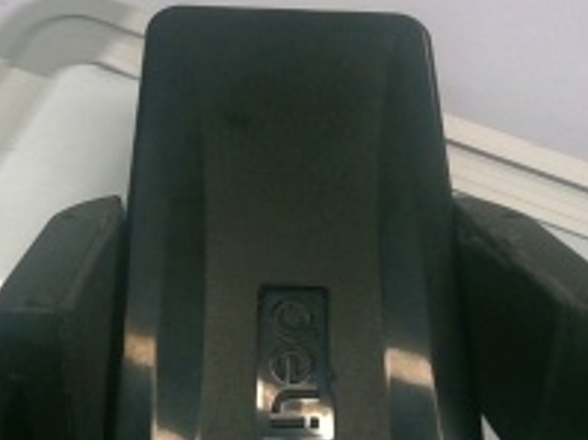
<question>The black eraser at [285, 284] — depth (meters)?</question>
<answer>about 0.084m</answer>
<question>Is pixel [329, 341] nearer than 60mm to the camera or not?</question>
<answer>no</answer>
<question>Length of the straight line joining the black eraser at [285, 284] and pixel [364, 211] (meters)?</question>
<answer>about 0.015m</answer>
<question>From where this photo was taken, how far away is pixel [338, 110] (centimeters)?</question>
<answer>about 9.5cm</answer>
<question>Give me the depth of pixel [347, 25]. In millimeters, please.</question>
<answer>about 101mm</answer>
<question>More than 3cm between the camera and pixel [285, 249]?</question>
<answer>yes</answer>
